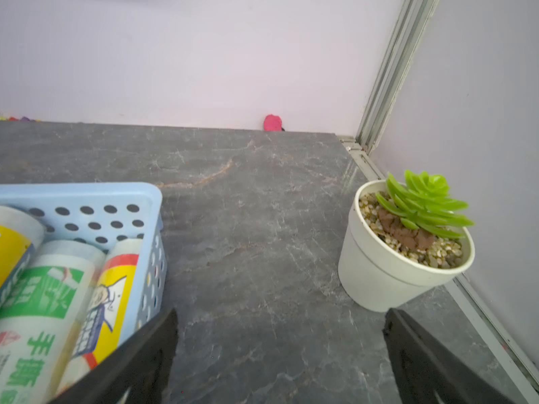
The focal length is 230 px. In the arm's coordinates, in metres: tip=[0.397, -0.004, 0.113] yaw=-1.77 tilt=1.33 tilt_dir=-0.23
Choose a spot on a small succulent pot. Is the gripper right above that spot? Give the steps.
Small succulent pot: pixel (385, 276)
Going straight down, the gripper lands at: (260, 390)
Error right in the picture: about 0.086 m
Error up in the picture: about 0.055 m
Picture right, in the arm's axes = (cos(yaw), sin(yaw)) = (cos(-1.77), sin(-1.77)) = (-0.198, -0.980)
Picture up, in the arm's axes = (-sin(yaw), cos(yaw)) = (0.980, -0.198)
Move = error right * picture right + error up * picture up = 0.086 * (-0.198, -0.980) + 0.055 * (0.980, -0.198) = (0.037, -0.095) m
Target = tip + move = (0.397, -0.004) + (0.037, -0.095) = (0.434, -0.099) m
Length of the move = sqrt(0.037^2 + (-0.095)^2) = 0.102 m
Lined up (within 0.02 m)? 0.102 >= 0.02, so no
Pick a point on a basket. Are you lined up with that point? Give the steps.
Basket: pixel (59, 192)
Going straight down, the gripper lands at: (260, 390)
Error right in the picture: about -0.153 m
Error up in the picture: about 0.080 m
Picture right, in the arm's axes = (cos(yaw), sin(yaw)) = (cos(-1.77), sin(-1.77)) = (-0.198, -0.980)
Picture up, in the arm's axes = (-sin(yaw), cos(yaw)) = (0.980, -0.198)
Move = error right * picture right + error up * picture up = -0.153 * (-0.198, -0.980) + 0.080 * (0.980, -0.198) = (0.109, 0.134) m
Target = tip + move = (0.397, -0.004) + (0.109, 0.134) = (0.506, 0.130) m
Length of the move = sqrt(0.109^2 + 0.134^2) = 0.173 m
Lined up (within 0.02 m)? 0.173 >= 0.02, so no
